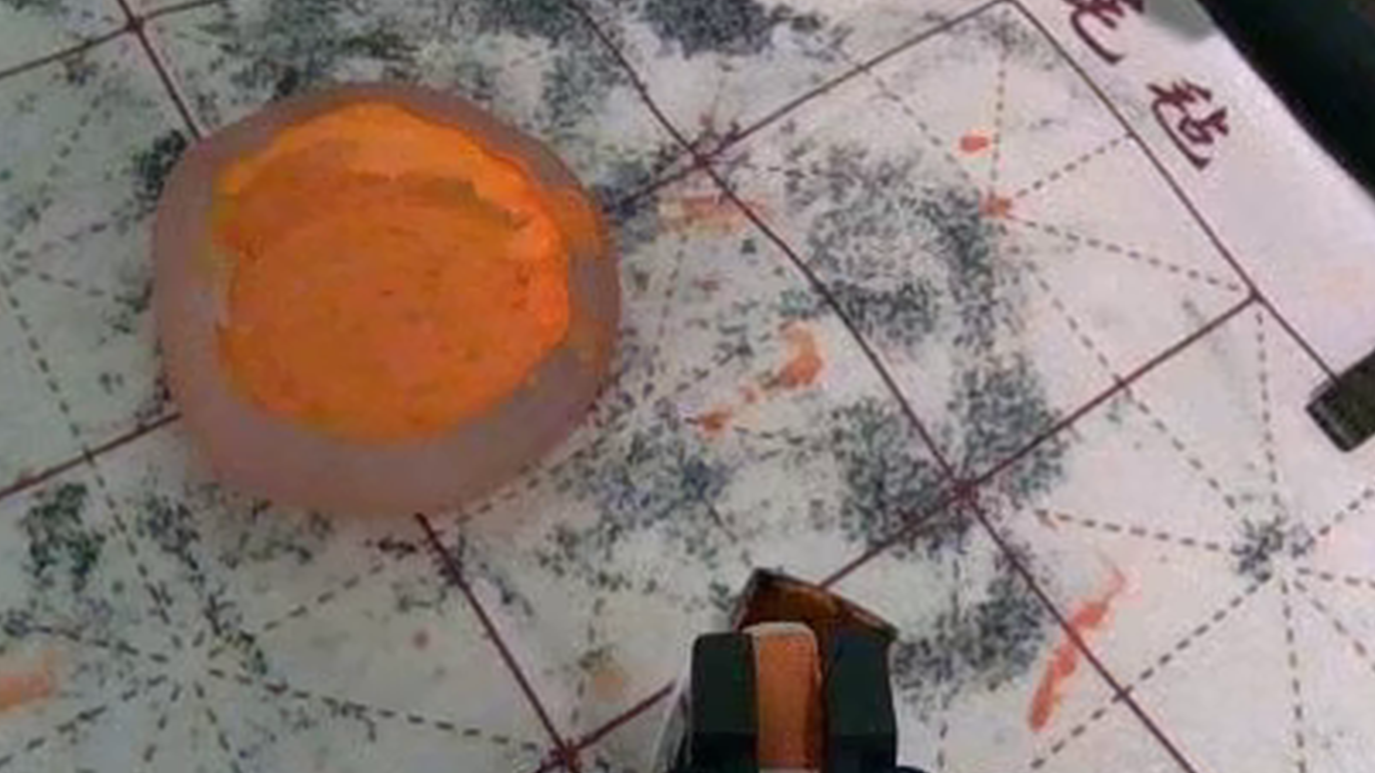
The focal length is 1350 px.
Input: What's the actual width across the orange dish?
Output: about 92 millimetres
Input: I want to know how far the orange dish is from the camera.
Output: about 279 millimetres
